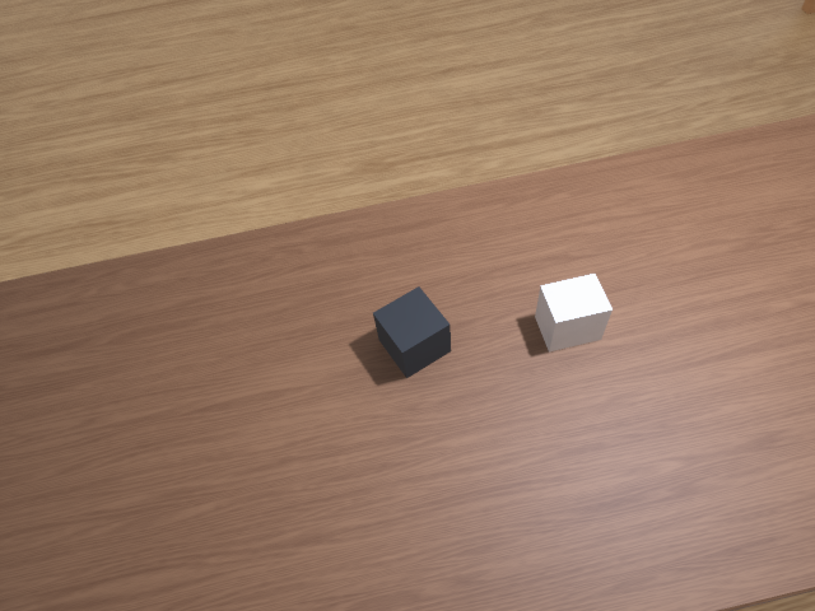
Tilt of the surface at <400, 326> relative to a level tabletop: 0°
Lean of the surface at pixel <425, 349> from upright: 0°
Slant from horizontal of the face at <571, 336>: 90°
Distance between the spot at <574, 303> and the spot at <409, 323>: 16.4 cm
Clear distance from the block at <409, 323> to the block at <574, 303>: 9.8 cm
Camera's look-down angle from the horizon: 57°
